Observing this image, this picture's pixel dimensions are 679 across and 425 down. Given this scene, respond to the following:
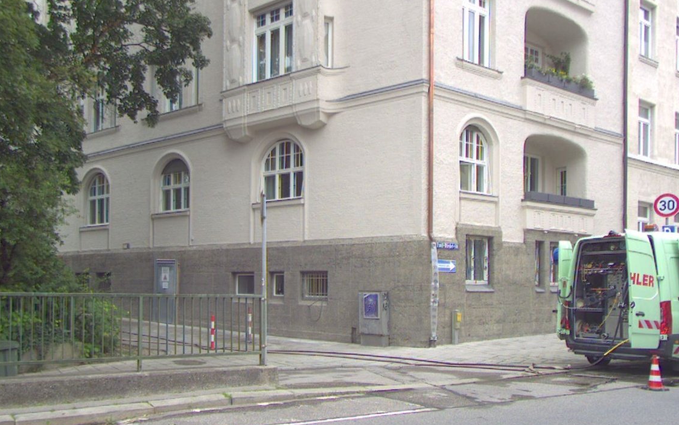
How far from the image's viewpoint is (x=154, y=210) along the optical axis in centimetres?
2153

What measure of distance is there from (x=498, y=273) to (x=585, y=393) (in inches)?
372

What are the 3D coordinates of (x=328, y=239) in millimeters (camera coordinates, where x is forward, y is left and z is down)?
(17298, 346, 747)

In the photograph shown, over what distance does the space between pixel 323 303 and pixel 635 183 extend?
524 inches

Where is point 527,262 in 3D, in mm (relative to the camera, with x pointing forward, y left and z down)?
(18746, -5619, 1498)

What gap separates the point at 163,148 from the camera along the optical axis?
70.6 feet

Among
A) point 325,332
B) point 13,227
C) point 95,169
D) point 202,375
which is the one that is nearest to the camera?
point 202,375

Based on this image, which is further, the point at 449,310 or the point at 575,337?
the point at 449,310

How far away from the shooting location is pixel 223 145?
65.6ft

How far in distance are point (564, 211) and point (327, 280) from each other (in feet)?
27.1

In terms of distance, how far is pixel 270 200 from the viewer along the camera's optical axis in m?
18.6

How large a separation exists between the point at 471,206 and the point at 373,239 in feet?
10.0

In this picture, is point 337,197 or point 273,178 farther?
point 273,178

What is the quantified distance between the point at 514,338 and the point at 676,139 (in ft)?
47.6

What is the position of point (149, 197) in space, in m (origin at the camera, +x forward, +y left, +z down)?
(21.84, 7.13, -0.55)

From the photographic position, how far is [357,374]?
9723 millimetres

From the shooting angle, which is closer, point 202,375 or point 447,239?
point 202,375

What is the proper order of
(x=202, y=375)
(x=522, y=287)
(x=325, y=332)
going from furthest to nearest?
(x=522, y=287) > (x=325, y=332) > (x=202, y=375)

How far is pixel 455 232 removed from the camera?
16837 mm

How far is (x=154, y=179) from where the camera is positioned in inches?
865

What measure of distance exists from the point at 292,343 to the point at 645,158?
52.0 ft

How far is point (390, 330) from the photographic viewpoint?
52.4ft

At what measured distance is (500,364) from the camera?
1183cm
